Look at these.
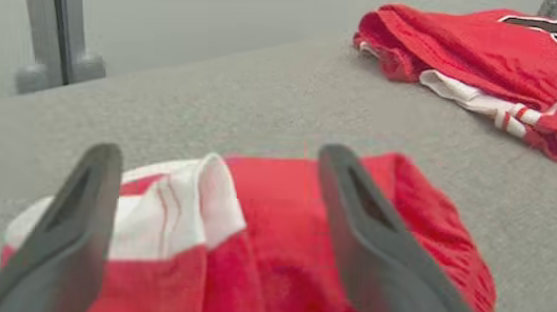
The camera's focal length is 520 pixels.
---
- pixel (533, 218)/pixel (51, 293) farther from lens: Pixel (533, 218)
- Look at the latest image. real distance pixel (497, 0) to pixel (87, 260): 111.2 cm
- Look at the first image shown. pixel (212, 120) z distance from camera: 30.1 cm
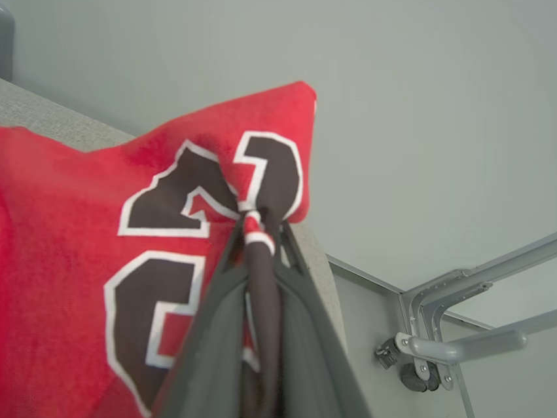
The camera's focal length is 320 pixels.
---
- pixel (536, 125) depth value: 49.2 cm
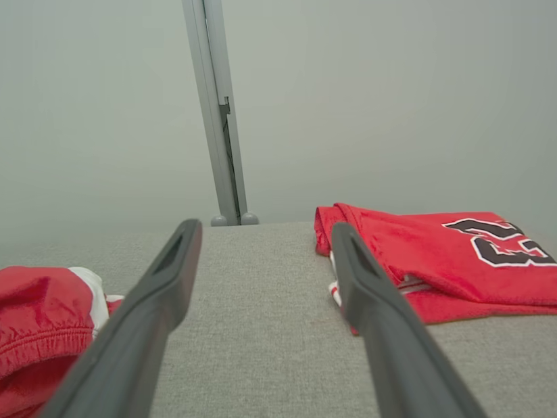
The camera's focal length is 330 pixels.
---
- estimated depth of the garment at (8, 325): 18.9 cm
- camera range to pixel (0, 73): 63.8 cm
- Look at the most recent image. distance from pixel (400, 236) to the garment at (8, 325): 32.9 cm
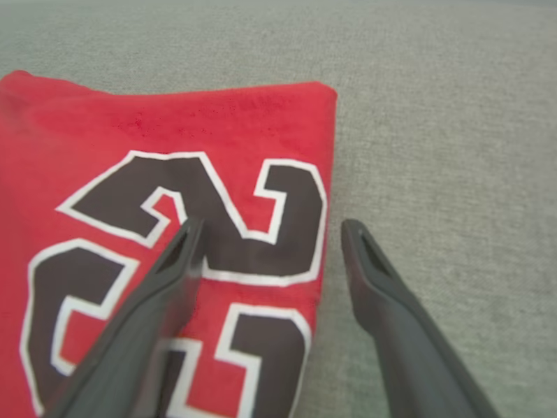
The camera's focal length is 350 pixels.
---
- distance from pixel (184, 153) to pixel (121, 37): 17.9 cm
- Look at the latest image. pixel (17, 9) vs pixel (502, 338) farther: Pixel (17, 9)
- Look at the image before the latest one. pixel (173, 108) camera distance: 66.2 cm
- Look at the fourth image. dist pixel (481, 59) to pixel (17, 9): 42.3 cm
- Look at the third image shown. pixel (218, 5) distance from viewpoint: 58.5 cm
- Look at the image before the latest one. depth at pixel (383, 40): 60.3 cm
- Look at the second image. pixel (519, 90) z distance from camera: 46.1 cm
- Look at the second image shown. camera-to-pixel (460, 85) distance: 46.1 cm
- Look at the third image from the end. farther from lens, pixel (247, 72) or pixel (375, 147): Pixel (375, 147)
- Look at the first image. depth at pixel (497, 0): 103.6 cm
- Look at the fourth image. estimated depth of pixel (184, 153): 12.5 cm
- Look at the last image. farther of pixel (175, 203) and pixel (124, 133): Pixel (124, 133)
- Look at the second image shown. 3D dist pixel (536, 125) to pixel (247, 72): 44.6 cm
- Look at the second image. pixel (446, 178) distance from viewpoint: 58.6 cm
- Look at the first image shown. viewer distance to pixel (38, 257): 7.2 cm
